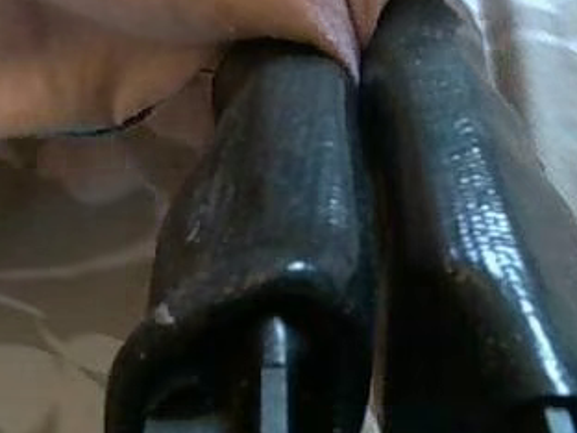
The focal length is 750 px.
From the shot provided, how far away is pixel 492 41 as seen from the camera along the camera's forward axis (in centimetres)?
22.0

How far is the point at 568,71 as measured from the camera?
21.5cm

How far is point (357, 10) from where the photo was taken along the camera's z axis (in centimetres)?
7.5

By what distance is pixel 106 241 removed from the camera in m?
0.220

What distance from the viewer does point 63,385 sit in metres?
0.212

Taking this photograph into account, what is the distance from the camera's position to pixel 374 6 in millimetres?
76

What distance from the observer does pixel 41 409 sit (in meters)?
0.217
